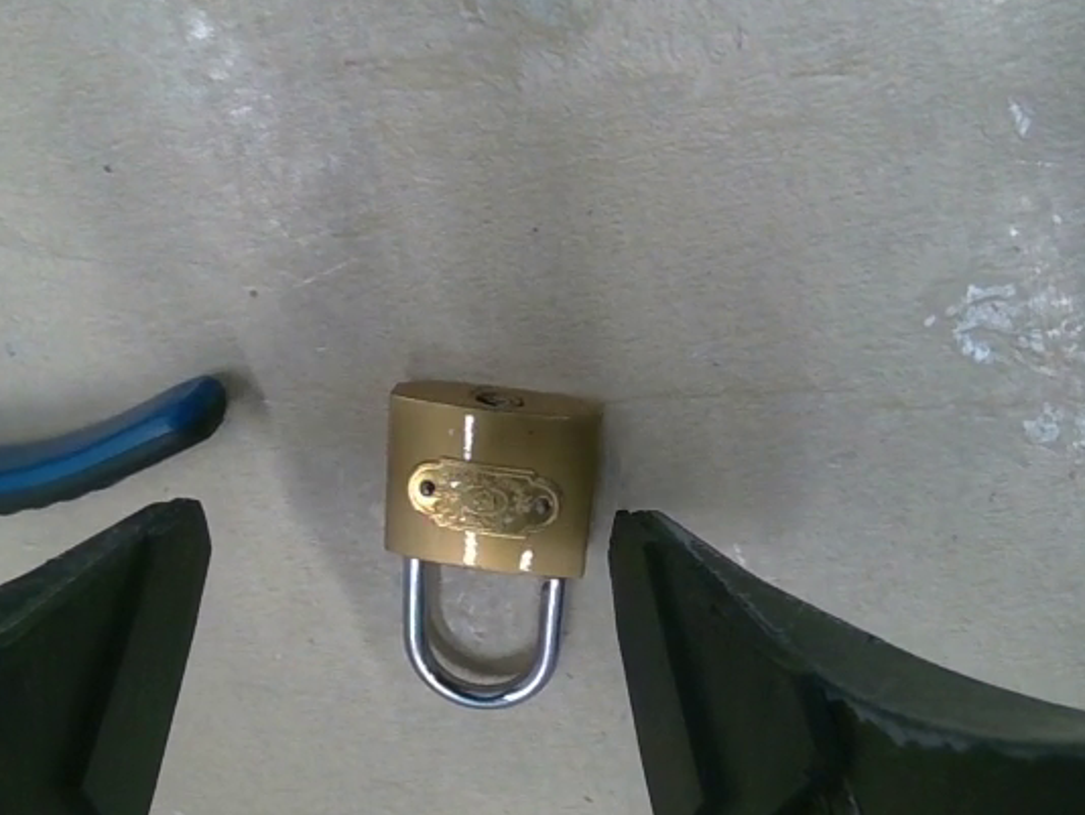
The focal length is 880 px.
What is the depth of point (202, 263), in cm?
16.1
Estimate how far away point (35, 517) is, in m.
0.187
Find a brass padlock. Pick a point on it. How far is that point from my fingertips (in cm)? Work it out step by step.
Where the fingertips would meet: pixel (405, 531), depth ≈ 14.8 cm
Brass padlock: pixel (494, 446), depth ≈ 14.9 cm
Forward = object depth - fingertip depth = 14.9 - 14.8 = 0.1 cm
Right of the fingertips ≈ 1.5 cm
Down from the fingertips ≈ -1.4 cm
Distance = √(forward² + right² + down²) = √(0.1² + 1.5² + (-1.4)²) = 2.1 cm
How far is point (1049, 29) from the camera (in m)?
0.125
